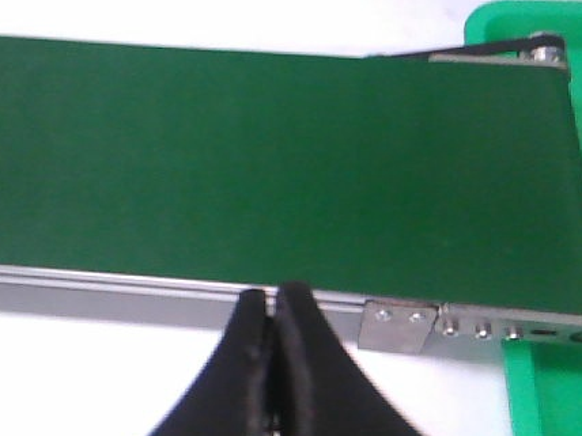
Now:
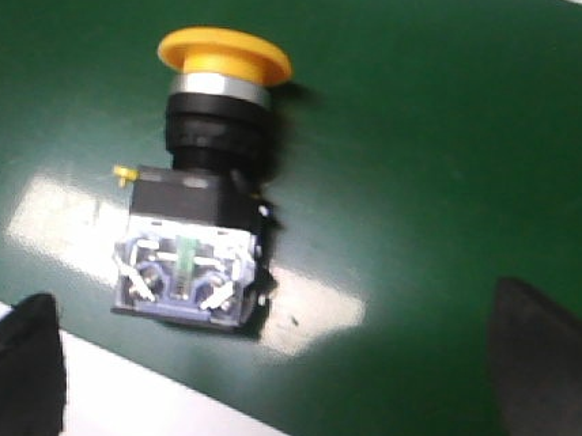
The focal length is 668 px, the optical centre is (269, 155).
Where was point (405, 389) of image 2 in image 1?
[109, 230]
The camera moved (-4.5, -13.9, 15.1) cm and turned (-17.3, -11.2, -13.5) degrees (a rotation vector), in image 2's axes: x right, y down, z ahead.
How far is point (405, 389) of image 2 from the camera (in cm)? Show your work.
Same point in image 1: (109, 230)
Lens distortion: small
Corrected for the turn = (109, 230) rotated by (17.3, 11.2, 13.5) degrees = (252, 4)
Disparity in y = 4 - 389 = -385 px
Pixels from centre = 4 - 155 = -151 px
Depth = (focal length * move down - pixels from centre * move ahead) / disparity = (668 * (-13.9) - (-151) * 15.1) / (-385) = (-9285.2 - (-2280.1)) / (-385) = -7005.1 / (-385) = 18.2 cm
